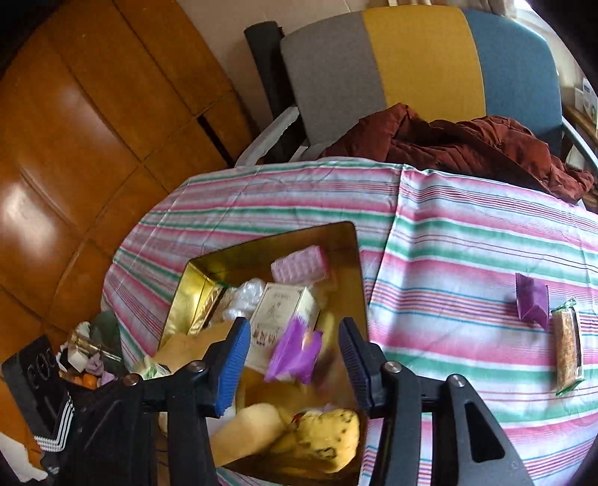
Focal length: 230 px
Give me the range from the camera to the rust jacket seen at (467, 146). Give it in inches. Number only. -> 12.6
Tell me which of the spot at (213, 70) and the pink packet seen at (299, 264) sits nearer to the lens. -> pink packet seen at (299, 264)
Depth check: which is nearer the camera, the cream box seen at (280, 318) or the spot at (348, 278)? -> cream box seen at (280, 318)
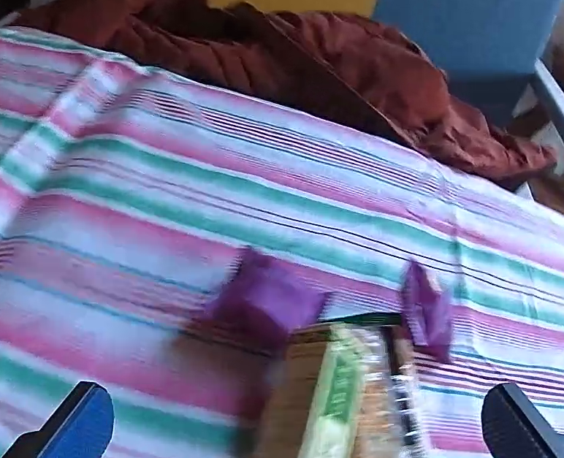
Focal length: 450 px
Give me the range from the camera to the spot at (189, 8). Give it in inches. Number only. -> 20.2
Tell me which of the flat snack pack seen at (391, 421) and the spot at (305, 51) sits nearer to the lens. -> flat snack pack seen at (391, 421)
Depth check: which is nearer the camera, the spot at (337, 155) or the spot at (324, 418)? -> spot at (324, 418)
